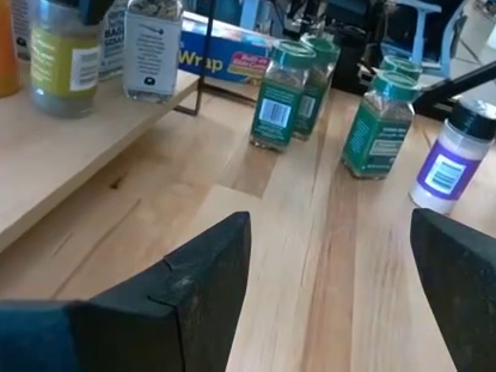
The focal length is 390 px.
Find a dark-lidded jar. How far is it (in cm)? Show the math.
Pixel: (328, 50)
Endpoints: (314, 128), (320, 37)
Span in the image = √((320 - 314)² + (128 - 37)²) = 91 px
True span ≈ 10.0 cm
Distance = focal length · true span / span in the image = 390 · 10.0 / 91 = 42.9 cm
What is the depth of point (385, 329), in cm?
25.9
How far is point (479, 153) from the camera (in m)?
0.351
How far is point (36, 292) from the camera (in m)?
0.220
